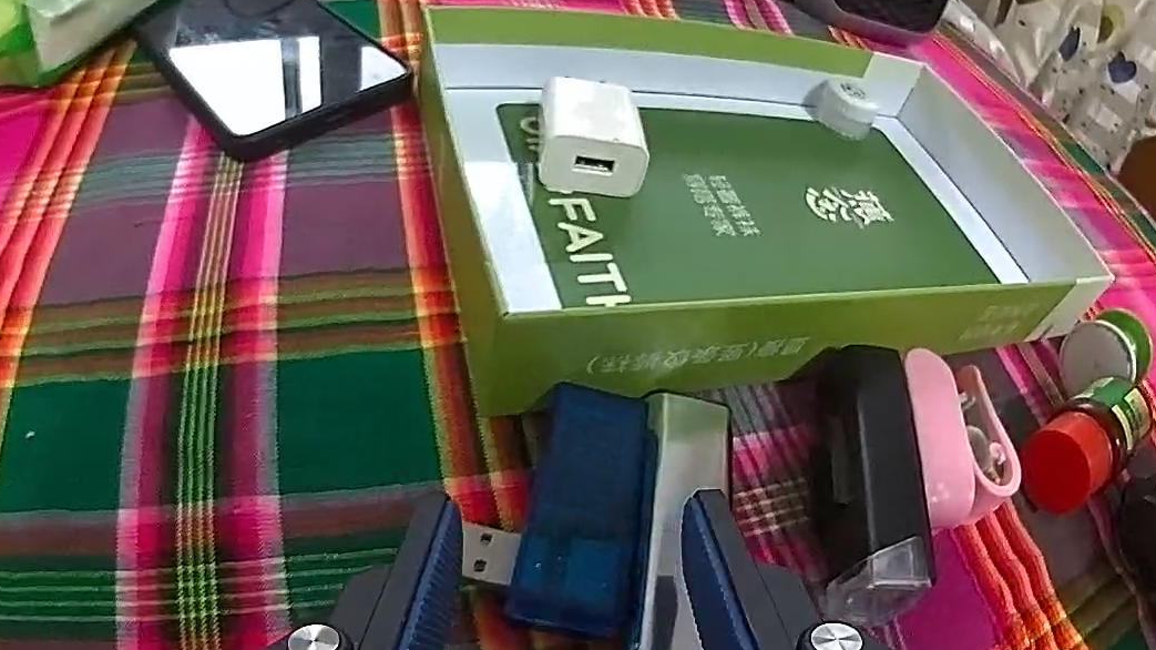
the white USB charger est. width - 3.3 cm.
distance from camera to the blue USB stick - 12.8 cm.
nearer item, the plaid bench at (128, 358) vs the small white jar - The plaid bench.
the white USB charger/the green box lid farther from lens - The white USB charger.
